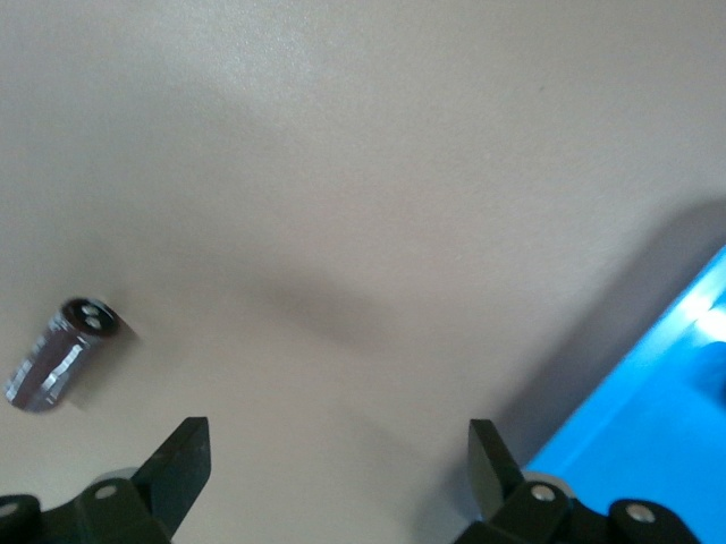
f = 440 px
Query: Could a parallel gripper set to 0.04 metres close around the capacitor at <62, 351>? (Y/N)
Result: Y
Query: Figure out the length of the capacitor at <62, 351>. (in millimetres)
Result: Approx. 69 millimetres
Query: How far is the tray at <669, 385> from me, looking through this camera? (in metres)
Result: Approx. 0.229 metres
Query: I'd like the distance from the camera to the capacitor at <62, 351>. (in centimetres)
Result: Approx. 22.6 centimetres
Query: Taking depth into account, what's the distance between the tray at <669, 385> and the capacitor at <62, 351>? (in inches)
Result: Approx. 12.5 inches
